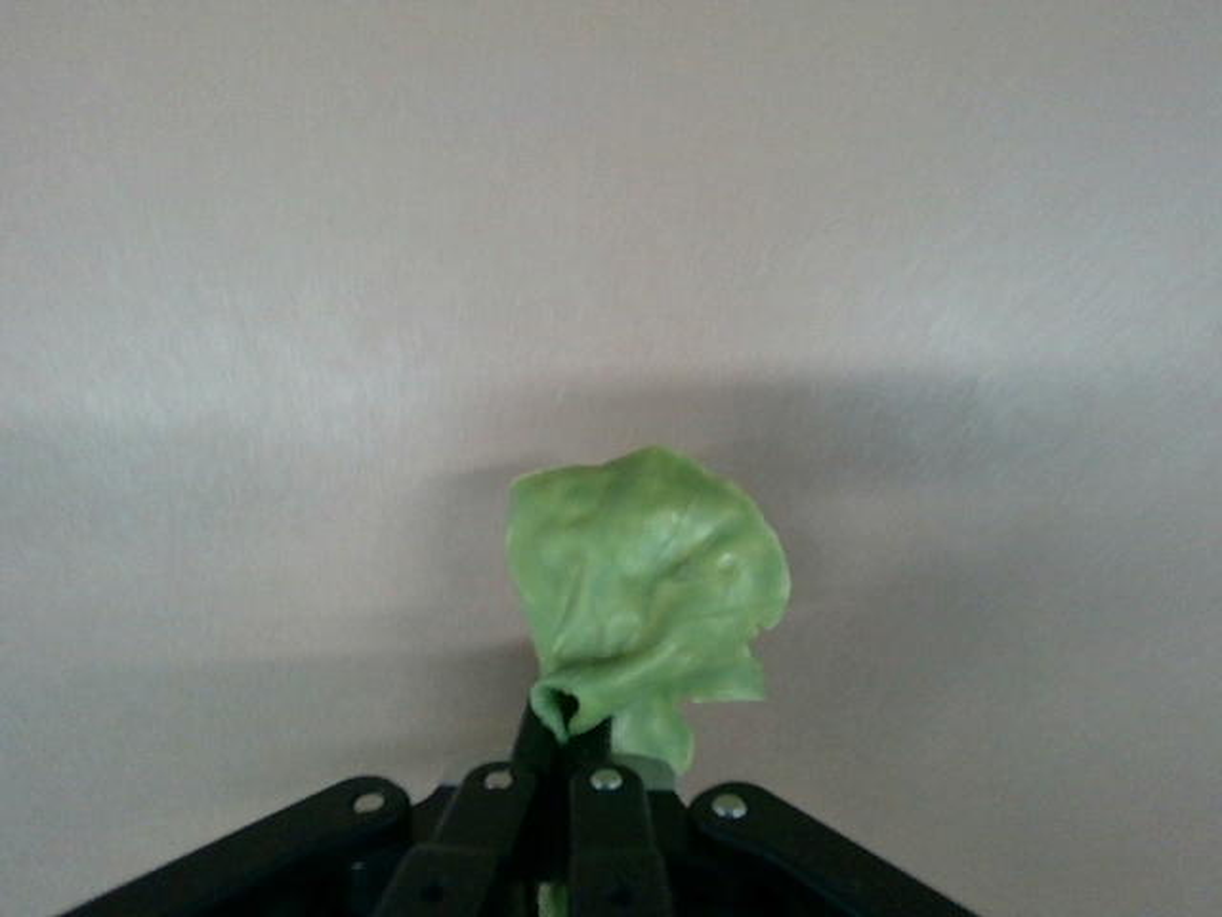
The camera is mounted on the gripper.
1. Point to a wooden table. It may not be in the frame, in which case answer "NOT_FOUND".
NOT_FOUND
